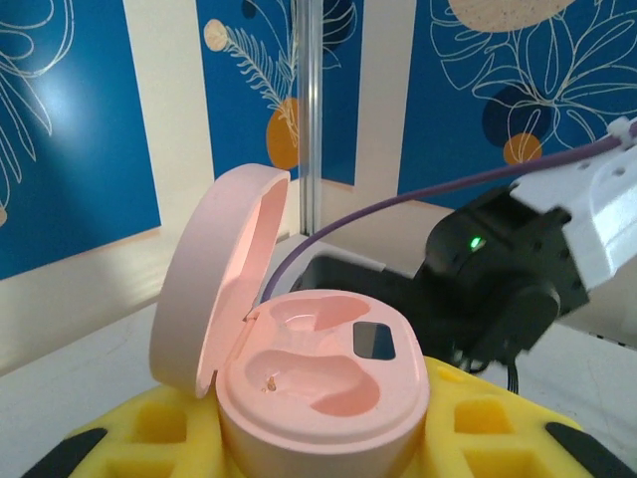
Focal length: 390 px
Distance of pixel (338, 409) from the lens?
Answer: ~6.9cm
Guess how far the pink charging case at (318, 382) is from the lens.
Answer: ~7.3cm
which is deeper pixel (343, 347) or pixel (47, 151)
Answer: pixel (47, 151)
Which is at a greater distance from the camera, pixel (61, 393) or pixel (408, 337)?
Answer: pixel (61, 393)
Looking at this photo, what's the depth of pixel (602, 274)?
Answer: ~20.9cm
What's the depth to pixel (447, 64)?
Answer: ~70.6cm
